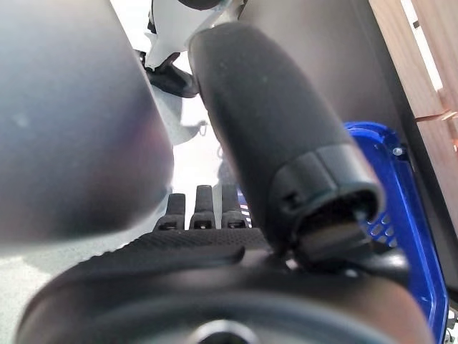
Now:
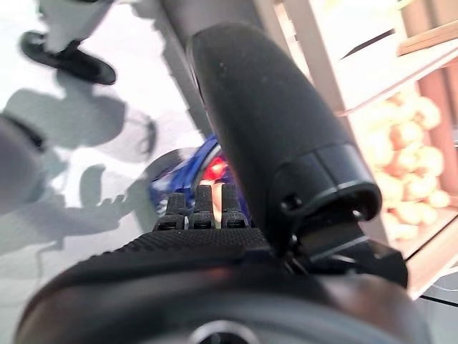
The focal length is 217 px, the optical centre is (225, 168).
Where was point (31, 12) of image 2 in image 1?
[130, 34]
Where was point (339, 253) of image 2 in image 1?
on the gripper
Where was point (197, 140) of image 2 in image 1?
hidden
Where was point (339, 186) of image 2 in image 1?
on the gripper
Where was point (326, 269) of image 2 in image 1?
on the gripper
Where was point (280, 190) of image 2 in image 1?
on the gripper
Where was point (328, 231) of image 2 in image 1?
on the gripper
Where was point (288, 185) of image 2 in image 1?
on the gripper
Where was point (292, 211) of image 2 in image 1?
on the gripper
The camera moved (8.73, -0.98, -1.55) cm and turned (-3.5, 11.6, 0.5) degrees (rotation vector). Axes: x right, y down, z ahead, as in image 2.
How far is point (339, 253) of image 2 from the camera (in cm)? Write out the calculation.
Match in image 1: it moves with the camera, so can't triangulate
Depth ≈ 5.5 cm
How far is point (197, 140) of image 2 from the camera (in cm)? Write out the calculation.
Match in image 1: hidden, so can't triangulate
Depth ≈ 65.8 cm
